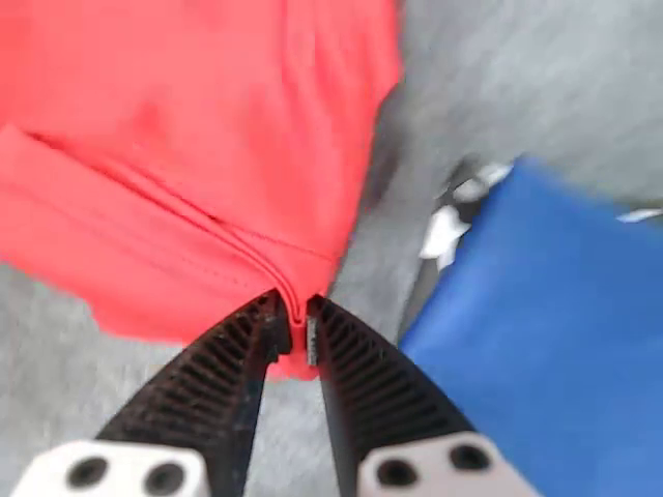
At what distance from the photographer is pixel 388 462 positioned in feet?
0.248

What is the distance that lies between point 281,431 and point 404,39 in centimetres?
21.4

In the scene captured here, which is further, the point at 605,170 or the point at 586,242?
the point at 605,170

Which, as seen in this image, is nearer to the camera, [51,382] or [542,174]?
[542,174]

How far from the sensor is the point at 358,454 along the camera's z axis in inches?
3.14

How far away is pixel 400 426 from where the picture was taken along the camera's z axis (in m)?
0.086

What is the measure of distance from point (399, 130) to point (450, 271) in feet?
0.228

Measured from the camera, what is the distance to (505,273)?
8.09 inches

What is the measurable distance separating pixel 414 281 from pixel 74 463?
0.189m

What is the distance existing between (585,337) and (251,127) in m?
0.177

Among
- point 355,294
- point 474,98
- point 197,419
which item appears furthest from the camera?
point 355,294

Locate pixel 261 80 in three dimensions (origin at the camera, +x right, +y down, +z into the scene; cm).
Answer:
(-2.7, -6.9, 19.9)

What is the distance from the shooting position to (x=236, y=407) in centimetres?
9.0

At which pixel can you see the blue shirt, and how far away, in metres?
(559, 312), 0.212 metres

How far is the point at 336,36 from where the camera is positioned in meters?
0.196

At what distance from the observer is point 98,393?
0.845 feet

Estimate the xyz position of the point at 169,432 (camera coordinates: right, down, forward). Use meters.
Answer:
(-0.027, 0.033, 0.082)

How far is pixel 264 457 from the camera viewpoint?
0.891 feet
